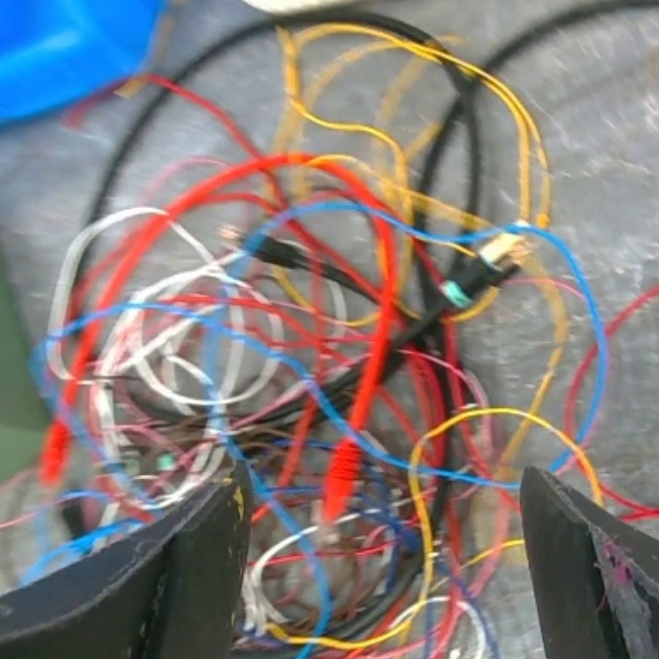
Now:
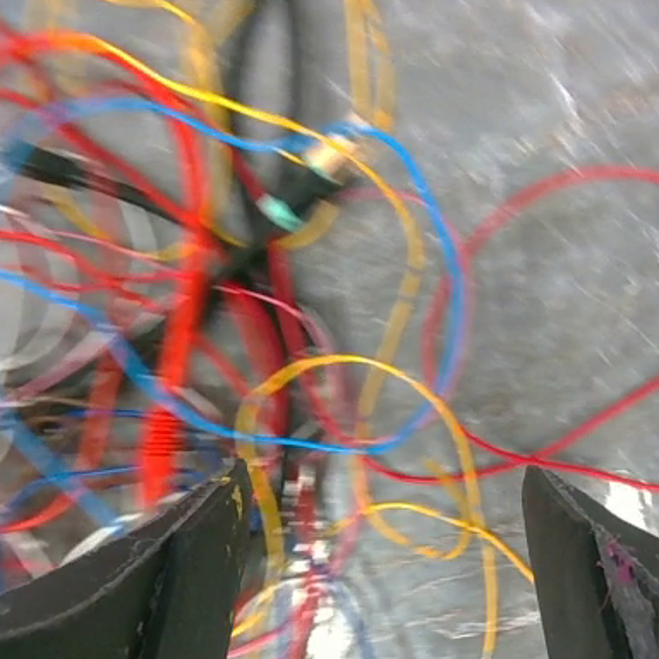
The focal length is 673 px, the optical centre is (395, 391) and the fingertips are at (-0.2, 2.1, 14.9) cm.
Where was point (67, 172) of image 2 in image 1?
[290, 256]
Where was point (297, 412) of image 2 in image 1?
[454, 456]
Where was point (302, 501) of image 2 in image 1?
[453, 532]
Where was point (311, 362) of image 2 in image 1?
[469, 413]
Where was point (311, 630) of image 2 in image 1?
[451, 644]
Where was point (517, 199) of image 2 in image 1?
[655, 289]
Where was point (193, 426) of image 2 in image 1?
[368, 460]
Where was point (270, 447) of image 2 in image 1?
[429, 482]
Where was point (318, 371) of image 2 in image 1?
[473, 421]
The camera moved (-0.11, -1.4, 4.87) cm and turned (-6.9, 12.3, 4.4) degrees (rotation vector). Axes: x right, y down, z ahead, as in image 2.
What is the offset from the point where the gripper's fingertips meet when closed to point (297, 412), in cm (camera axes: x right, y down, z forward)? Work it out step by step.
Same point in image 1: (454, 456)
Lens distortion: small
Without the rotation = (454, 456) rotated by (6.9, -12.3, -4.4) degrees = (311, 375)
Parallax in y = 375 − 412 = -37 px
Pixels from centre = 375 − 391 = -16 px
Depth = (focal length × move down − pixels from centre × move ahead) ÷ parallax = (673 × (-1.4) − (-16) × 4.87) ÷ (-37) = (-942.2 − (-77.92)) ÷ (-37) = -864.28 ÷ (-37) = 23.4 cm
Right of the camera = (x − centre x) × depth ÷ focal length = (297 − 395) × 23.4 ÷ 673 = -3.4 cm
Down from the camera = (y − centre y) × depth ÷ focal length = (412 − 391) × 23.4 ÷ 673 = 0.7 cm
Offset = (right, down, depth) − fingertips = (-3.4, 0.7, 23.4) − (-0.2, 2.1, 14.9) = (-3.2, -1.4, 8.5) cm
Would closing now pinch that exact spot? no
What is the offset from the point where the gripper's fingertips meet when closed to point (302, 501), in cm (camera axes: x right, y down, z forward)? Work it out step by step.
Same point in image 1: (453, 532)
Lens distortion: small
Without the rotation = (453, 532) rotated by (6.9, -12.3, -4.4) degrees = (316, 450)
Parallax in y = 450 − 501 = -51 px
Pixels from centre = 450 − 391 = 59 px
Depth = (focal length × move down − pixels from centre × move ahead) ÷ parallax = (673 × (-1.4) − 59 × 4.87) ÷ (-51) = (-942.2 − 287.33) ÷ (-51) = -1229.53 ÷ (-51) = 24.1 cm
Right of the camera = (x − centre x) × depth ÷ focal length = (302 − 395) × 24.1 ÷ 673 = -3.3 cm
Down from the camera = (y − centre y) × depth ÷ focal length = (501 − 391) × 24.1 ÷ 673 = 3.9 cm
Offset = (right, down, depth) − fingertips = (-3.3, 3.9, 24.1) − (-0.2, 2.1, 14.9) = (-3.1, 1.8, 9.2) cm
Would closing now pinch that exact spot? no
